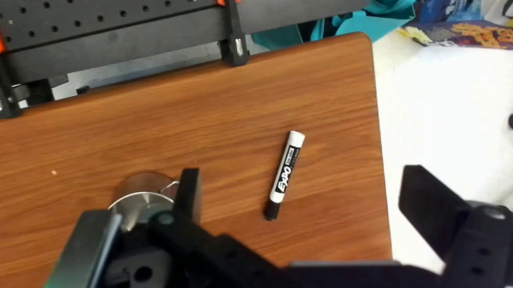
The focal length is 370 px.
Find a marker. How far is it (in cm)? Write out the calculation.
Pixel: (285, 175)
Edges: (269, 220), (298, 131)
Span in the image = sqrt((298 - 269)**2 + (220 - 131)**2) = 94 px
True span ~ 12.6 cm
Distance = focal length * true span / span in the image = 370 * 12.6 / 94 = 49.6 cm
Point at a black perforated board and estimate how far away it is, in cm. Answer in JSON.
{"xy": [117, 0], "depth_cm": 41.4}
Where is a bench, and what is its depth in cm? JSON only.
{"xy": [238, 101], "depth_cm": 45.2}
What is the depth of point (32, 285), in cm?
48.0
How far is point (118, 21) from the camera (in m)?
0.421
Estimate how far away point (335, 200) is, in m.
0.508
